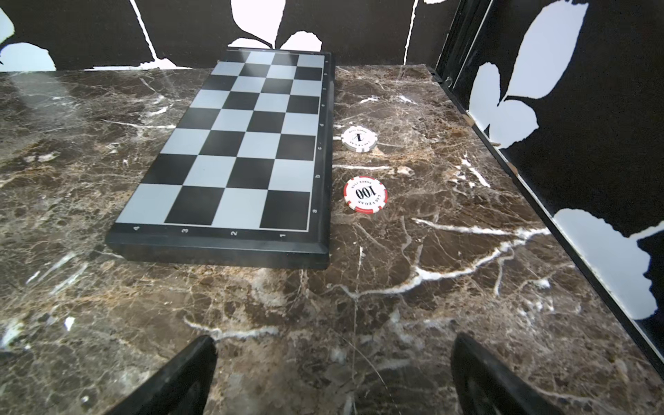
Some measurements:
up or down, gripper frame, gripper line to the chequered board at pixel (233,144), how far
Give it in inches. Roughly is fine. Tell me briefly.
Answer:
Should be 2 inches up.
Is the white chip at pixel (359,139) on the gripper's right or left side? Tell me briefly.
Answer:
It's right for the white chip at pixel (359,139).
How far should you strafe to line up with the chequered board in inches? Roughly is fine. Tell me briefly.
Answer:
My estimate is 3 inches to the left.
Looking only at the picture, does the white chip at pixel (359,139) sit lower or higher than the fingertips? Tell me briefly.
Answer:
In the picture, the white chip at pixel (359,139) appears higher than the fingertips.
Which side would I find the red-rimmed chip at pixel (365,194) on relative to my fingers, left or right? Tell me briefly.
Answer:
Right.
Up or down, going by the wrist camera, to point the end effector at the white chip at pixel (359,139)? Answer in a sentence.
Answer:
Shift up, then it points at the white chip at pixel (359,139).
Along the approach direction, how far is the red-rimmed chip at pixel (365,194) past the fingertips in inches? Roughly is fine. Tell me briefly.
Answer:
About 5 inches along the axis.
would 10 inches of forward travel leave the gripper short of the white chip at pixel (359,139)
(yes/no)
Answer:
no
